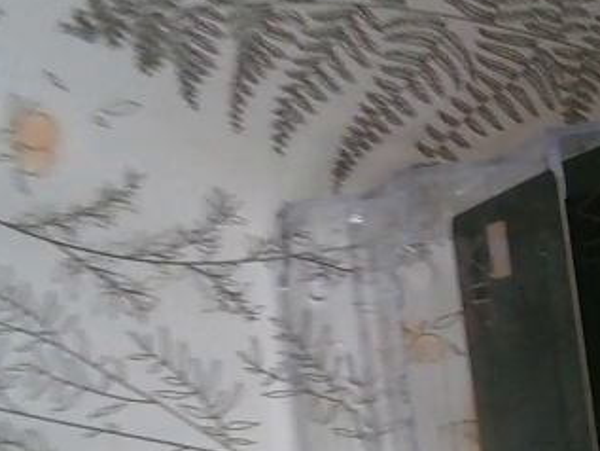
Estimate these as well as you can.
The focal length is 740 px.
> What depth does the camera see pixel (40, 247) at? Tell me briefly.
Maybe 20.1 cm.
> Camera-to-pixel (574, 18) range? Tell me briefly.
It's about 20.1 cm away.
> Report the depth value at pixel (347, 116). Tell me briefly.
Roughly 20.1 cm from the viewpoint.
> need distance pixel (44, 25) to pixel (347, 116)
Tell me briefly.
Roughly 8.2 cm.
